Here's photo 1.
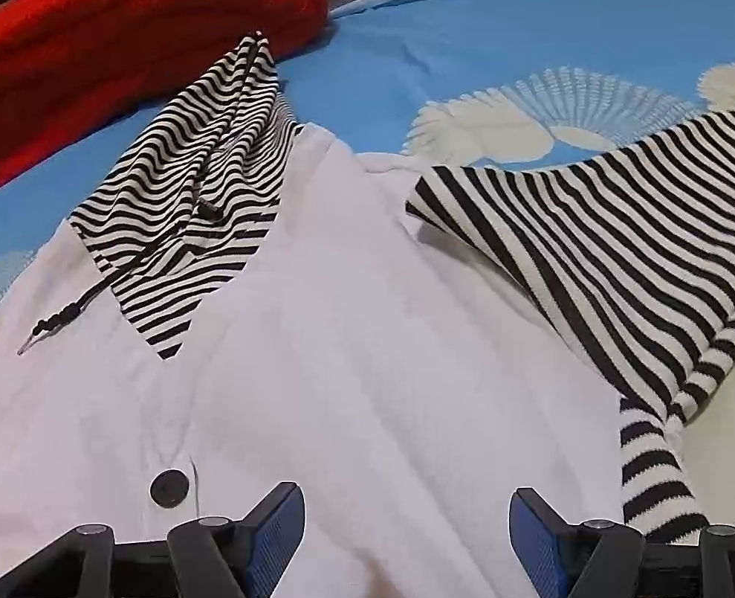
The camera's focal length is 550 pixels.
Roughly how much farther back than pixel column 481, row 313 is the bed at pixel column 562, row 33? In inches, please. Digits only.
12.1
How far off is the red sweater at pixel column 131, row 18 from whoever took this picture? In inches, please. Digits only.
24.6
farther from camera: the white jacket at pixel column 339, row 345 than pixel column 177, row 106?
nope
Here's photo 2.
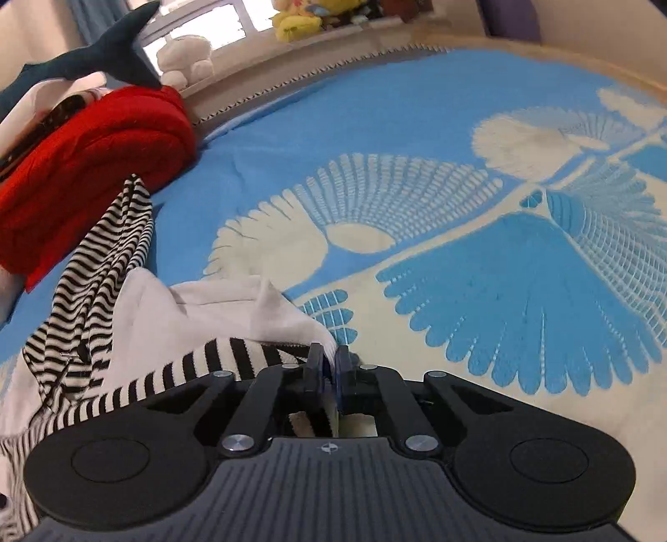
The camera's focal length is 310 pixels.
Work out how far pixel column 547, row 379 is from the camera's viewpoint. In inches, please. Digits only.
4.5
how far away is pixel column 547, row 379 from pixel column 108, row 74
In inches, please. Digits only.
37.3
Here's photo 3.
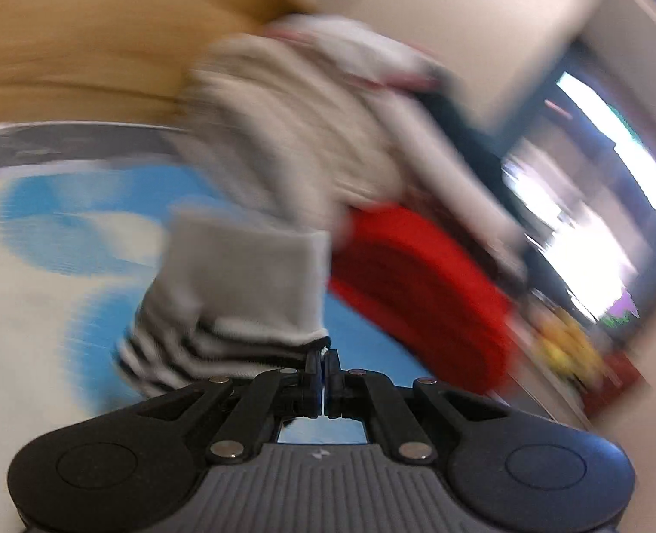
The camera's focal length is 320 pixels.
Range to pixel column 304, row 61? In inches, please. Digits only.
27.8
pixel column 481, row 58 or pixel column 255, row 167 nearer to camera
pixel column 255, row 167
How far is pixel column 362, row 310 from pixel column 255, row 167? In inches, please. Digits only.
17.0
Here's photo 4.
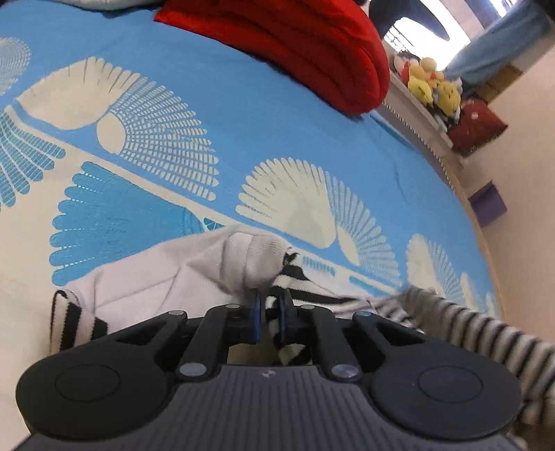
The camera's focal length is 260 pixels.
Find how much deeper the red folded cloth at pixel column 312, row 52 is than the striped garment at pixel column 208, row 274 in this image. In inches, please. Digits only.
10.7
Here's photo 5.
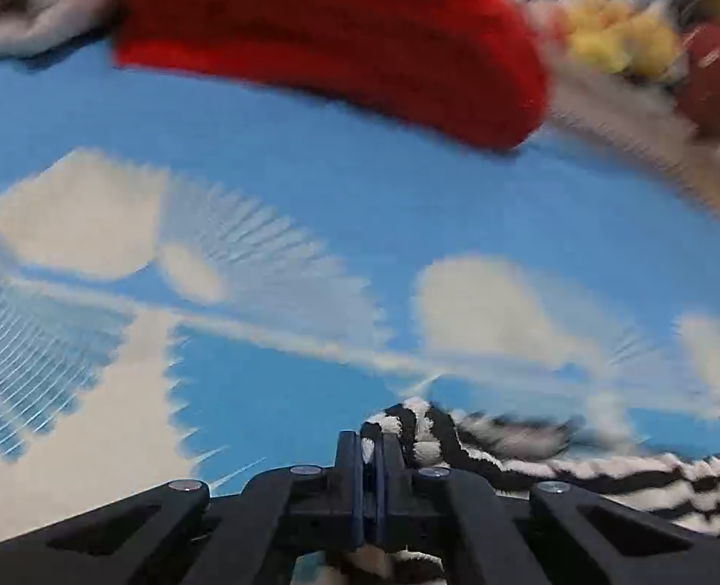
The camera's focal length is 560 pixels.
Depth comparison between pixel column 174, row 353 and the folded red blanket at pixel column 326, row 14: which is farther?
folded red blanket at pixel column 326, row 14
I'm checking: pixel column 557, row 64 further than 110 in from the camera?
nope
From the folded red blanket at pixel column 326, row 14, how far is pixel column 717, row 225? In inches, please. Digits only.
36.0
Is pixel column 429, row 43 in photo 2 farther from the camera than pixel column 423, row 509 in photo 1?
yep
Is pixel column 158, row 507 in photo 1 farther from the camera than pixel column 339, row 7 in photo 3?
nope
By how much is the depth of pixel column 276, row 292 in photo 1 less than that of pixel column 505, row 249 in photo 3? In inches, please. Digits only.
15.6
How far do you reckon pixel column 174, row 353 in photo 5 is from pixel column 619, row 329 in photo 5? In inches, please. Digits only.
15.1
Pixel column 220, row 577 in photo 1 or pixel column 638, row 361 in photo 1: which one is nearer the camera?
pixel column 220, row 577 in photo 1
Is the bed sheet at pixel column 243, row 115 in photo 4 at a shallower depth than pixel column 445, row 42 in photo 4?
yep
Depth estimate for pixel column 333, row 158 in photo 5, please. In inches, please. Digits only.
20.8
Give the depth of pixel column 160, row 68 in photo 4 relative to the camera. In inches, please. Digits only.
11.5
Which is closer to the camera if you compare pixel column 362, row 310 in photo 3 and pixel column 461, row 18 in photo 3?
pixel column 362, row 310 in photo 3
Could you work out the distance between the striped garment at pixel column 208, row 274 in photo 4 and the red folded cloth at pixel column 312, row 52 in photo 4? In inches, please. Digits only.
20.0
